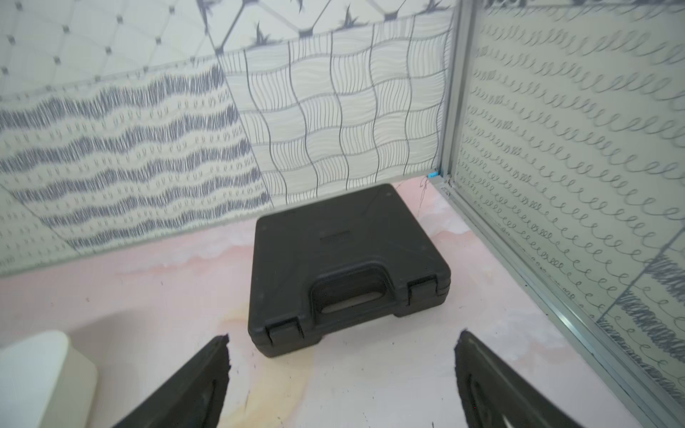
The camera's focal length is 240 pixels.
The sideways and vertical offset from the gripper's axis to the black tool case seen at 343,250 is 0.1 in to the right and 3.7 in down.
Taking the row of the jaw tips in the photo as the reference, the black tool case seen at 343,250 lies above it.
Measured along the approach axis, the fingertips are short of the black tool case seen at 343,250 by 7.6 in.
